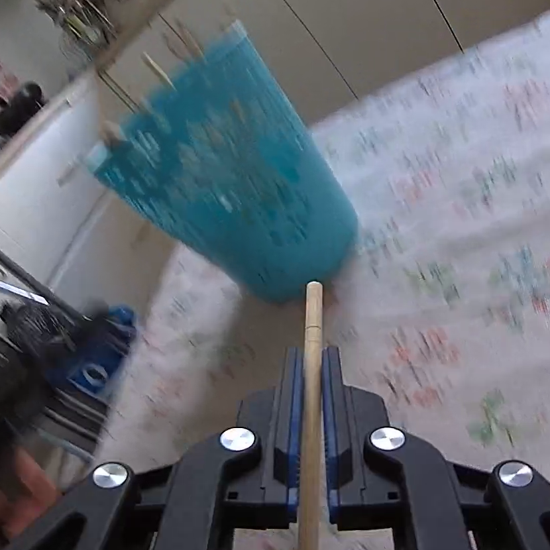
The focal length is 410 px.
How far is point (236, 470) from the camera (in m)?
0.073
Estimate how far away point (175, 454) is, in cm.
24.9
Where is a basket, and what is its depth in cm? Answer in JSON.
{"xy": [231, 169], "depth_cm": 21.3}
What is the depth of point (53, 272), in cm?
106.6
